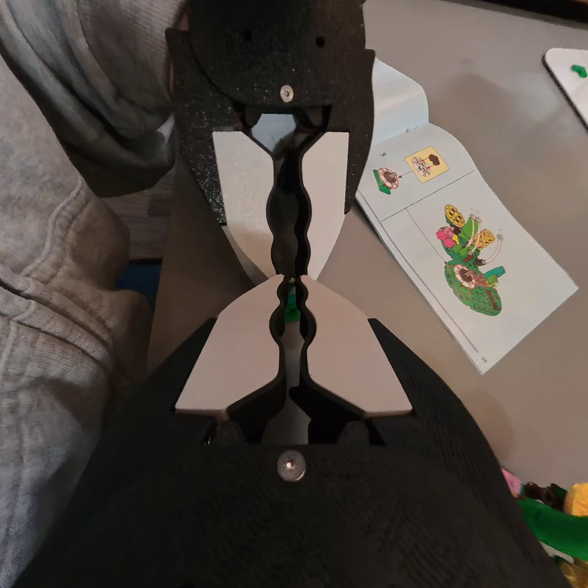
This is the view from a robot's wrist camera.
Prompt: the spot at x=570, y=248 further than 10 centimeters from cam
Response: yes

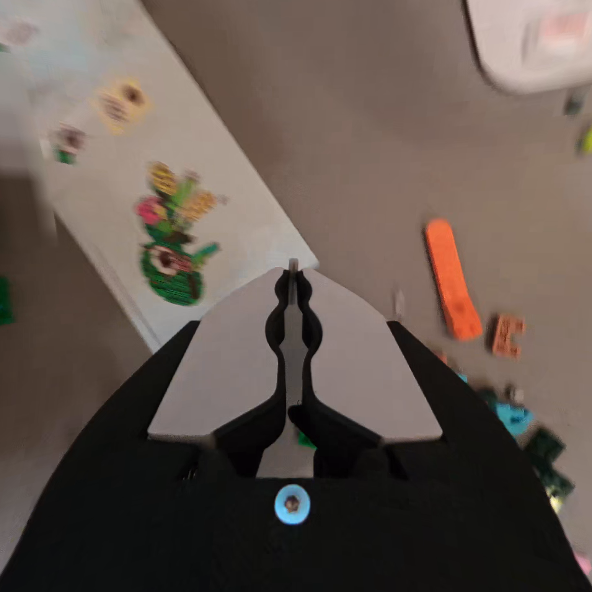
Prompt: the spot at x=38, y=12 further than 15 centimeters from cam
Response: yes

